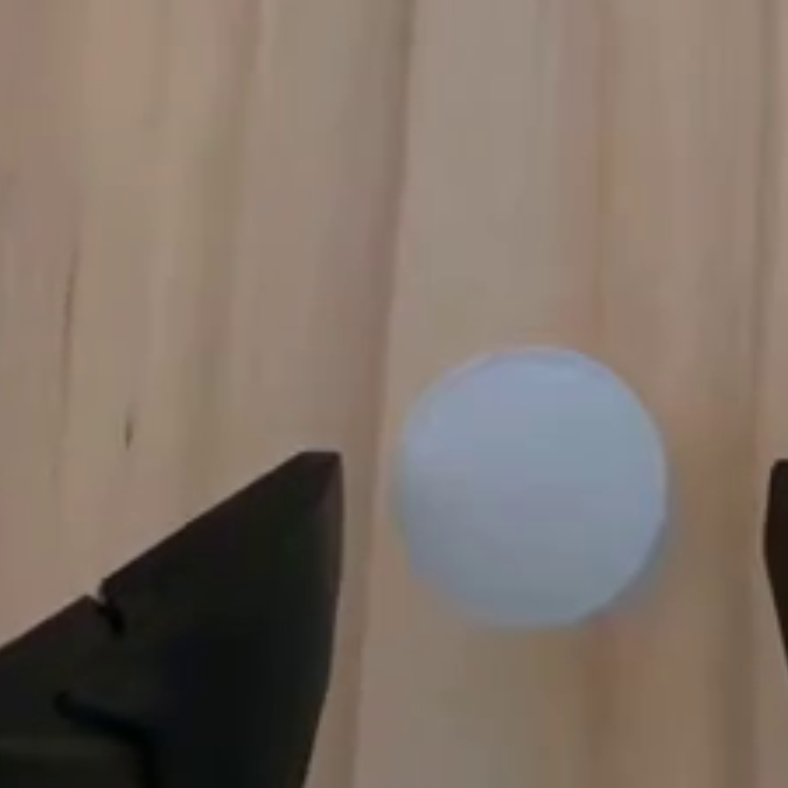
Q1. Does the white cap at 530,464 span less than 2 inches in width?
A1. yes

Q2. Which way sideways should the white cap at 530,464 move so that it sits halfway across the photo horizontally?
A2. left

